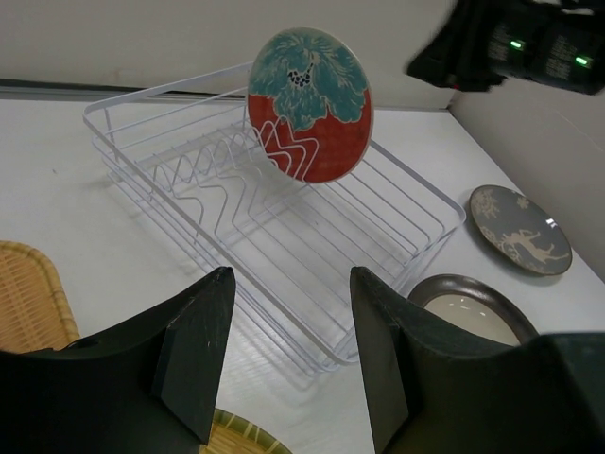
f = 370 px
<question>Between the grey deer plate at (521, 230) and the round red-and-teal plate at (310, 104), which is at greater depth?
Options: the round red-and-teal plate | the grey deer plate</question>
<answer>the grey deer plate</answer>
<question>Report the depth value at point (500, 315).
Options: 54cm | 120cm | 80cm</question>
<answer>54cm</answer>
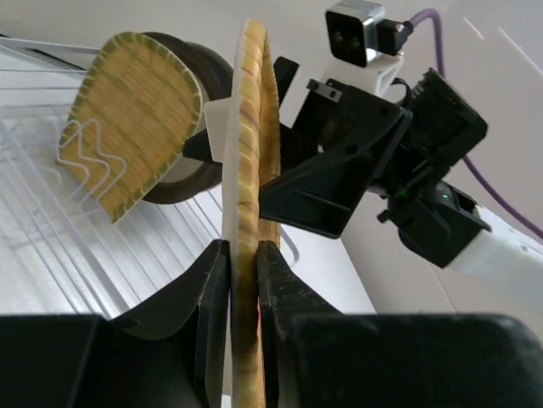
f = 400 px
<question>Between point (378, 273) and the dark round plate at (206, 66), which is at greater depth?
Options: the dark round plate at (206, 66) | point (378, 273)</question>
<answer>point (378, 273)</answer>
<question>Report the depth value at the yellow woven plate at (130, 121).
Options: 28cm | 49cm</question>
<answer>49cm</answer>
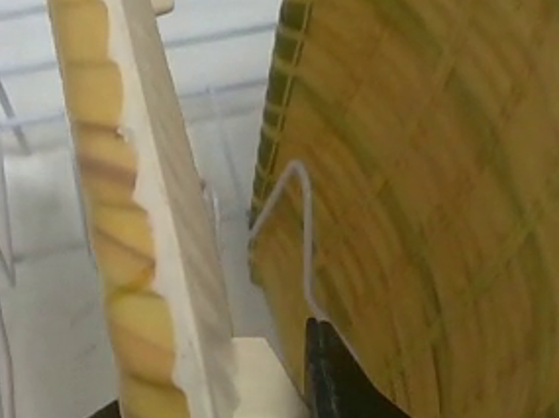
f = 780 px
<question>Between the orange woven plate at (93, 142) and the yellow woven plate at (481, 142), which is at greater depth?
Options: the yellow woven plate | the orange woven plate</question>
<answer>the yellow woven plate</answer>
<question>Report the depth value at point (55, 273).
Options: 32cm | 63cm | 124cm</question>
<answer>32cm</answer>
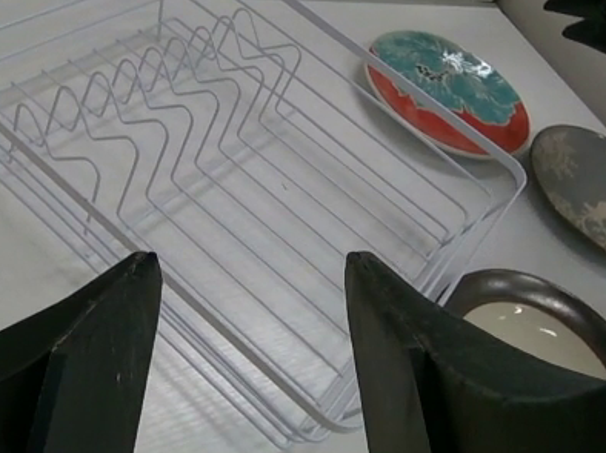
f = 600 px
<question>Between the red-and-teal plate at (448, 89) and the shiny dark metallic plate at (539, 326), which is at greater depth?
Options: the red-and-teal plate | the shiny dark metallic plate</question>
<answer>the red-and-teal plate</answer>
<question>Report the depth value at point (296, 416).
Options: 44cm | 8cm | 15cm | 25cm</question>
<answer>44cm</answer>
